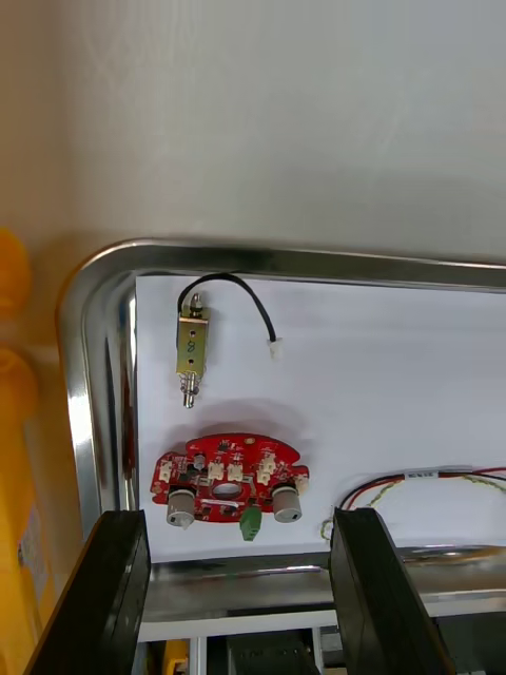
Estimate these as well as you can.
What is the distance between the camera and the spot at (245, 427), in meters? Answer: 0.238 meters.
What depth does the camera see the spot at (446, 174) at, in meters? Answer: 0.189 meters.
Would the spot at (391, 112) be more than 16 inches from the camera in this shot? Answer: No.
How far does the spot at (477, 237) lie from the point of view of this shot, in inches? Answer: 8.1 inches.
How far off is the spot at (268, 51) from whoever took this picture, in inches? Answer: 6.2 inches.
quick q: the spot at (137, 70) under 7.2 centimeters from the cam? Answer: No.
